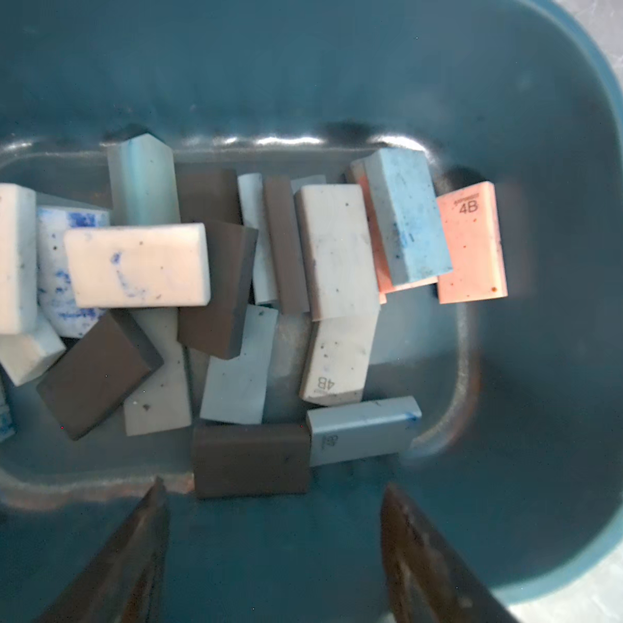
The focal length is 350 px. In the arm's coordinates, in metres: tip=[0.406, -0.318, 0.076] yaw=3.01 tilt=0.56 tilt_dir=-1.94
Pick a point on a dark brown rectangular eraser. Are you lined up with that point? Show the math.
Dark brown rectangular eraser: pixel (248, 458)
Spot straight below the gripper: (263, 456)
Error right in the picture ≈ -0.005 m
Error up in the picture ≈ -0.001 m
Picture right, in the arm's axes = (cos(yaw), sin(yaw)) = (cos(3.01), sin(3.01)) = (-0.991, 0.131)
Picture up, in the arm's axes = (-sin(yaw), cos(yaw)) = (-0.131, -0.991)
Move = error right × picture right + error up × picture up = -0.005 × (-0.991, 0.131) + (-0.001) × (-0.131, -0.991) = (0.005, 0.000) m
Target = tip + move = (0.406, -0.318) + (0.005, 0.000) = (0.411, -0.318) m
Distance to move = √(0.005² + 0.000²) = 0.005 m
Lined up (within 0.02 m)? 0.005 < 0.02, so yes
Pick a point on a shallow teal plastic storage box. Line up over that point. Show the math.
Shallow teal plastic storage box: pixel (572, 377)
Spot straight below the gripper: (263, 456)
Error right in the picture ≈ 0.104 m
Error up in the picture ≈ 0.029 m
Picture right, in the arm's axes = (cos(yaw), sin(yaw)) = (cos(3.01), sin(3.01)) = (-0.991, 0.131)
Picture up, in the arm's axes = (-sin(yaw), cos(yaw)) = (-0.131, -0.991)
Move = error right × picture right + error up × picture up = 0.104 × (-0.991, 0.131) + 0.029 × (-0.131, -0.991) = (-0.107, -0.015) m
Target = tip + move = (0.406, -0.318) + (-0.107, -0.015) = (0.299, -0.333) m
Distance to move = √((-0.107)² + (-0.015)²) = 0.108 m
Lined up before the move (within 0.02 m)? 0.108 ≥ 0.02, so no
